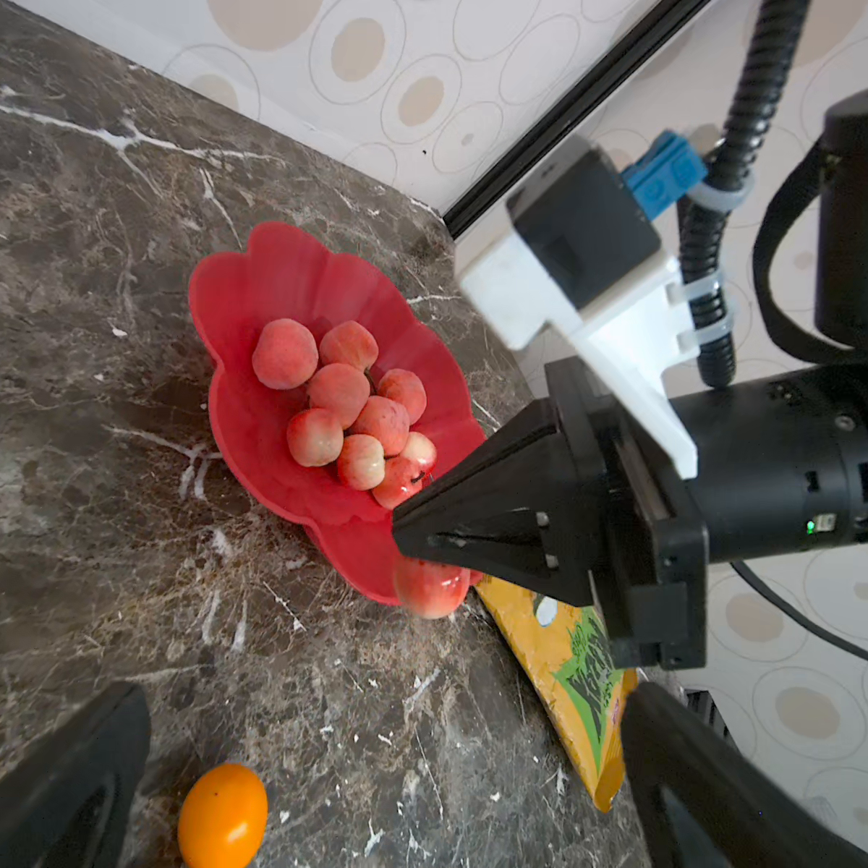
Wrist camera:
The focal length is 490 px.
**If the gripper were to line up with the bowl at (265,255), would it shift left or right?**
left

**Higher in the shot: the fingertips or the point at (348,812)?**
the fingertips

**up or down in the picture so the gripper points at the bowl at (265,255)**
up

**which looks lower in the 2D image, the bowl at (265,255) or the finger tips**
the finger tips

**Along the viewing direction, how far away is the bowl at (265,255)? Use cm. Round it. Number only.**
31

